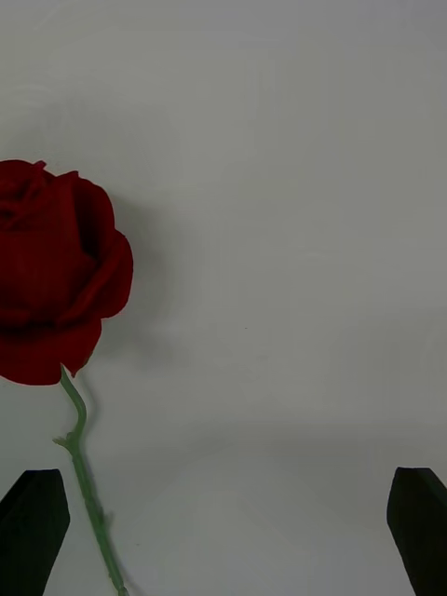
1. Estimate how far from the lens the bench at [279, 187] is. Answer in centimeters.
17 centimeters
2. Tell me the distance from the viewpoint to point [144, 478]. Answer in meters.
0.21 meters
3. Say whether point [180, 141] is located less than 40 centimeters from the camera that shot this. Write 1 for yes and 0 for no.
1
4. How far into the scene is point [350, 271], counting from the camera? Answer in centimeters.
18 centimeters
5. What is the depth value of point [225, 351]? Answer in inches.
8 inches
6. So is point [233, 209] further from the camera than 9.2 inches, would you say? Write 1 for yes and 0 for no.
0
